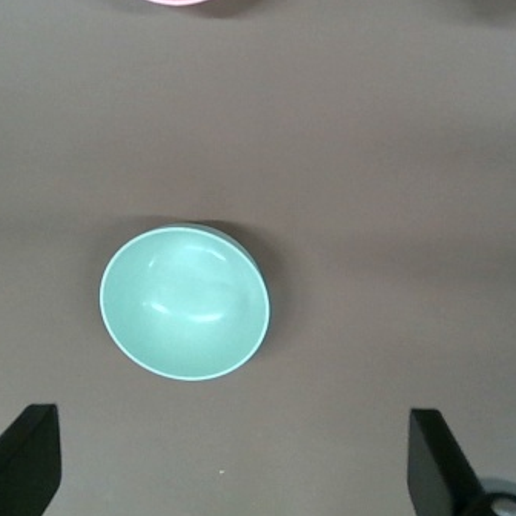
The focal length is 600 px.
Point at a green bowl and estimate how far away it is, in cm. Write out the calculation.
Location: (185, 294)
Opposite edges: (108, 329), (261, 278)
Apparent size = sqrt((261 - 108)^2 + (329 - 278)^2) = 161 px
Real size: about 13.3 cm
Depth = focal length * real size / apparent size = 600 * 13.3 / 161 = 49.6 cm
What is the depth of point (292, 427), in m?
0.565
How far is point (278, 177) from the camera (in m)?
0.486
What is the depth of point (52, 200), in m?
0.503
